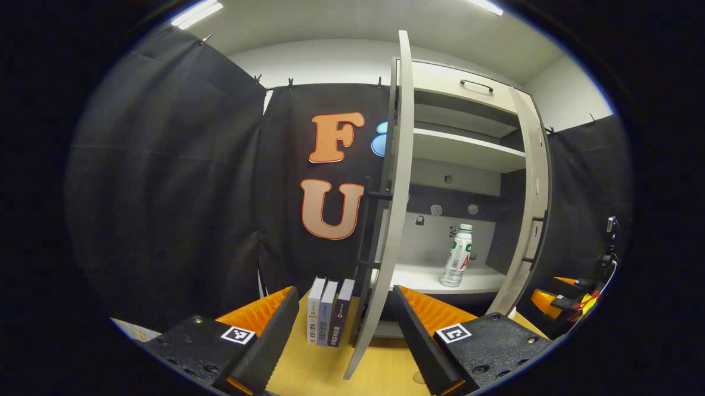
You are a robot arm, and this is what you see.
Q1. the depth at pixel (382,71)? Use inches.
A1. About 39.6 in from the camera.

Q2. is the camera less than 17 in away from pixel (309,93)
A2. No.

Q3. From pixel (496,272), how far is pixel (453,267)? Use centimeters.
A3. Estimated: 29.2 cm.

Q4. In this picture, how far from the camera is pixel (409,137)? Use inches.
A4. Pixel (409,137) sits about 8.0 in away.

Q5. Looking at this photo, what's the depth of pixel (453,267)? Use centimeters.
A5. It's 44.9 cm away.

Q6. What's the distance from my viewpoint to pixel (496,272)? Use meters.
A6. Approximately 0.520 m.

